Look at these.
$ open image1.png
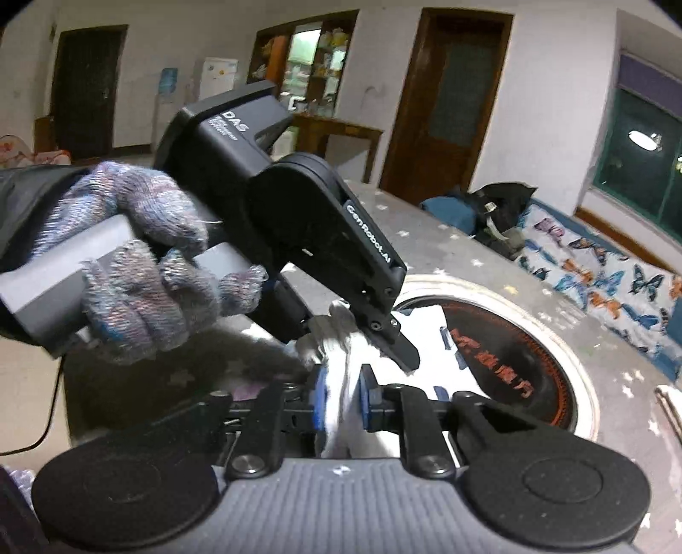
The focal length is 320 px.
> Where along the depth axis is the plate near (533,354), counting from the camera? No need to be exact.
0.31m.
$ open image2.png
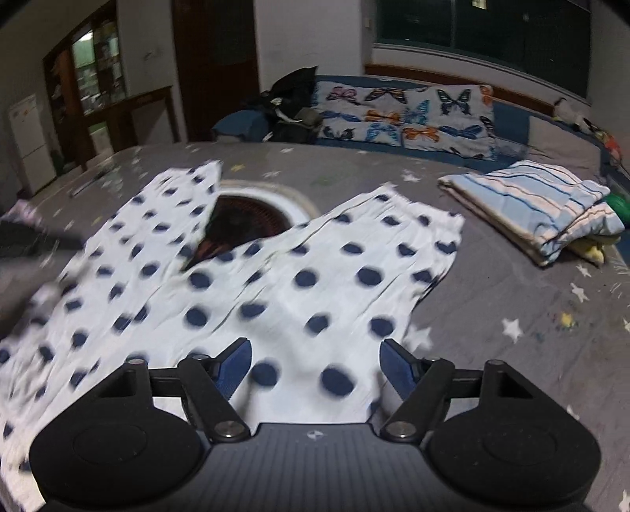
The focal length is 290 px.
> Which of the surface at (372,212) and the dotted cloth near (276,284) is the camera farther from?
The surface at (372,212).
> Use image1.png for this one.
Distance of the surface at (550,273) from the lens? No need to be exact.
1.50m.
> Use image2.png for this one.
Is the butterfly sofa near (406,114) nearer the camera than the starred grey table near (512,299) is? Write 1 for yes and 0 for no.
0
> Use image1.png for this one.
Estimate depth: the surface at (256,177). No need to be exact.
0.12m.
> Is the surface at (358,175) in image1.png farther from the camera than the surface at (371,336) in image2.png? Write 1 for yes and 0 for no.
1
